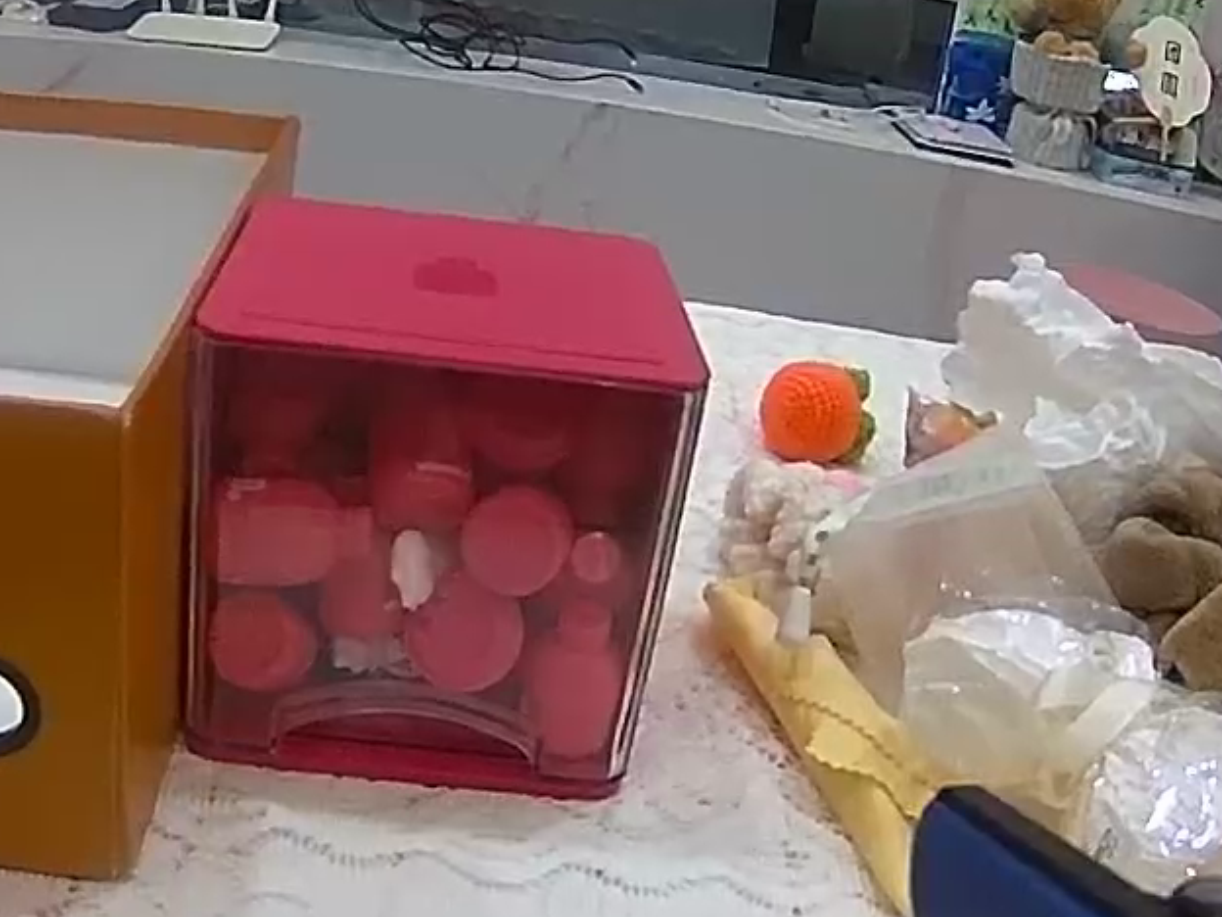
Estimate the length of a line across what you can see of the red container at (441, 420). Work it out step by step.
Physical size: about 15.1 cm
Edge pixels: (406, 780), (464, 218)
Size in the image = sqrt((464 - 406)^2 + (780 - 218)^2) = 565 px
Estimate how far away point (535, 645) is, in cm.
34.7
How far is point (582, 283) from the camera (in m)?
0.378
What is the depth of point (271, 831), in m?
0.344
